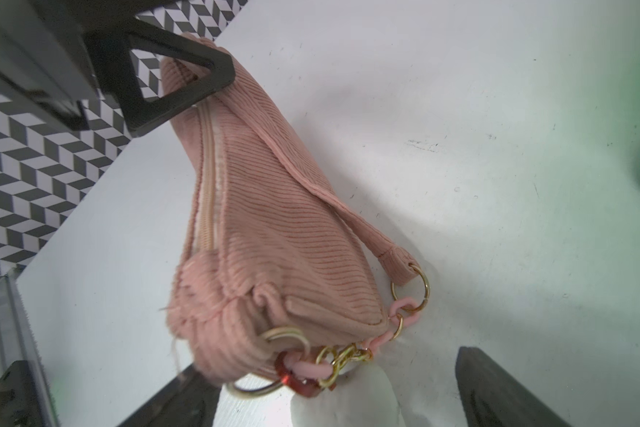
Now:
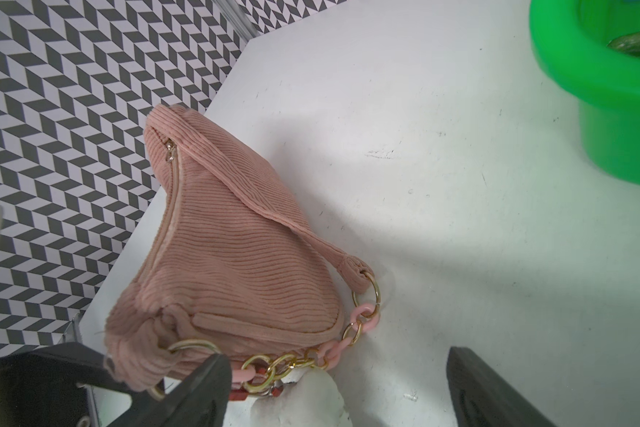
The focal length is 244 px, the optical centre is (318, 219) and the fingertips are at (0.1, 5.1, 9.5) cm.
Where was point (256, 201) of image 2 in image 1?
[301, 171]
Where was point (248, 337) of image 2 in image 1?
[327, 327]
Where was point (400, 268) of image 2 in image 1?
[444, 265]
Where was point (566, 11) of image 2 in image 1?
out of view
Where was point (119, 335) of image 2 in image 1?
[197, 315]
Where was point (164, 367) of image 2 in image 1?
[261, 360]
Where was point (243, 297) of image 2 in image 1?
[317, 280]
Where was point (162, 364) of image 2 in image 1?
[259, 356]
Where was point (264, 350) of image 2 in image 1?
[336, 341]
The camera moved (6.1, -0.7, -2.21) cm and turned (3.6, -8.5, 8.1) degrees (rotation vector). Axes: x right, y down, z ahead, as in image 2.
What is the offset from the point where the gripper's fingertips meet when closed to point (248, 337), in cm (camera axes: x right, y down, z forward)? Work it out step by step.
Same point in image 1: (327, 327)
Lens distortion: small
Without the rotation = (327, 327) rotated by (-3.6, 8.5, -8.1) degrees = (382, 343)
Parallax in x = 382 - 248 = 134 px
Pixels from centre = 382 - 318 = 64 px
Depth = (focal length * move right - pixels from centre * move ahead) / parallax = (244 * 6.1 - 64 * (-2.21)) / 134 = (1488.4 - (-141.44)) / 134 = 1629.84 / 134 = 12.2 cm
Right of the camera ≈ -3.5 cm
Down from the camera ≈ 5.5 cm
From the fingertips = (right, down, depth) - fingertips = (-3.5, 5.5, 12.2) - (0.1, 5.1, 9.5) = (-3.6, 0.4, 2.7) cm
If I closed now, would that point be between the fingertips? no
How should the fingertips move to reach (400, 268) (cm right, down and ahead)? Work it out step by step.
Same point in image 1: (444, 265)
Lens distortion: small
Without the rotation = (444, 265) rotated by (-3.6, 8.5, -8.1) degrees = (503, 263)
Parallax in x = 503 - 400 = 103 px
Pixels from centre = 503 - 318 = 185 px
Depth = (focal length * move right - pixels from centre * move ahead) / parallax = (244 * 6.1 - 185 * (-2.21)) / 103 = (1488.4 - (-408.85)) / 103 = 1897.25 / 103 = 18.4 cm
Right of the camera ≈ 6.1 cm
Down from the camera ≈ 3.4 cm
From the fingertips = (right, down, depth) - fingertips = (6.1, 3.4, 18.4) - (0.1, 5.1, 9.5) = (6.0, -1.7, 8.9) cm
If I closed now, would that point be between the fingertips? no
